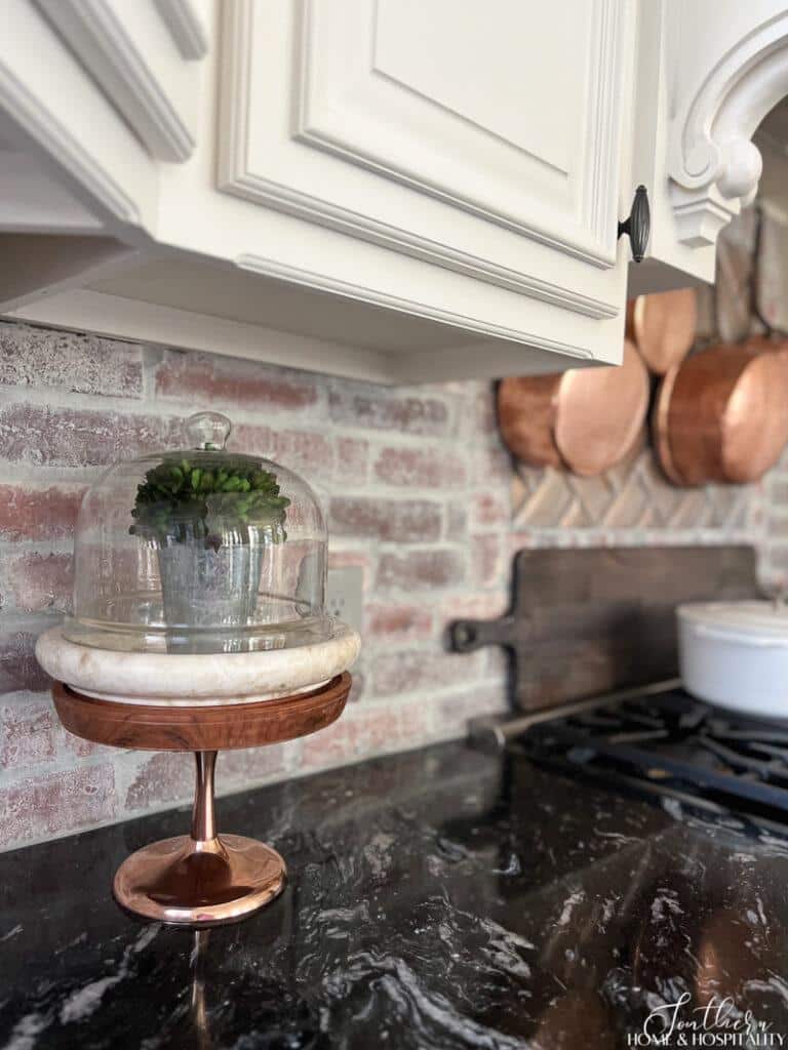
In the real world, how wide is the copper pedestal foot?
About 147 mm

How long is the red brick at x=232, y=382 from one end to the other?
About 176 mm

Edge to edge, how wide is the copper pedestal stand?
About 233 mm

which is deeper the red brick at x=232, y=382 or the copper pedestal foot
The red brick

